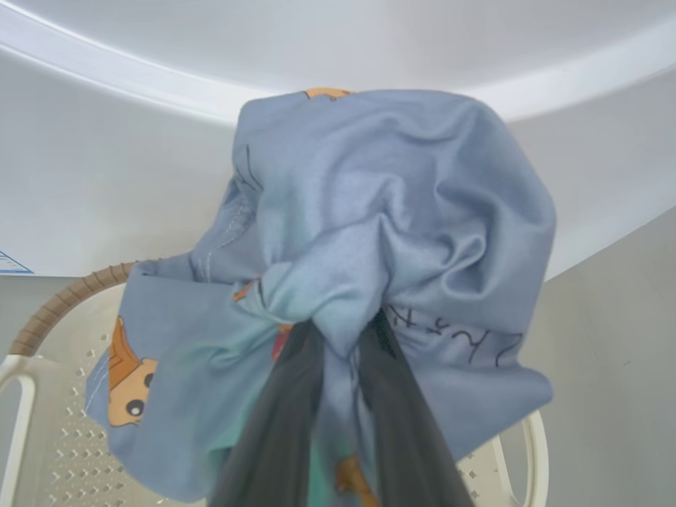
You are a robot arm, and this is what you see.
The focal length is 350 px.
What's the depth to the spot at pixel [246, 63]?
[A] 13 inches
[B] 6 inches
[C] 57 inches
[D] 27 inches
[B]

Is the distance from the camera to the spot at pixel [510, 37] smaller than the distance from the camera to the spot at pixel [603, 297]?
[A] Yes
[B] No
[A]

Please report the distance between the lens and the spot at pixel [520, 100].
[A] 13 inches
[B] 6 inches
[B]

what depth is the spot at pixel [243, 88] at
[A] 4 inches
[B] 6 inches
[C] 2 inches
[B]

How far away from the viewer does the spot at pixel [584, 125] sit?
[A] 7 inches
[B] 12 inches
[A]

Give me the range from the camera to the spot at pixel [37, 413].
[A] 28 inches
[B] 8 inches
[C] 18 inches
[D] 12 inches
[B]

